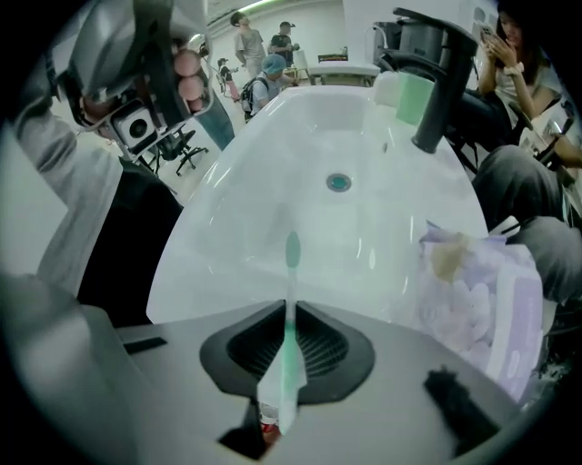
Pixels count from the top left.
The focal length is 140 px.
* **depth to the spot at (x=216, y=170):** 21.0 cm
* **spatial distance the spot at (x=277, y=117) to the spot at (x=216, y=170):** 19.9 cm
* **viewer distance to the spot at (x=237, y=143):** 22.8 cm
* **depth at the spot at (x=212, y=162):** 173.5 cm
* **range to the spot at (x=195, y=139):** 200.9 cm
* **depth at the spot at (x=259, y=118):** 25.8 cm
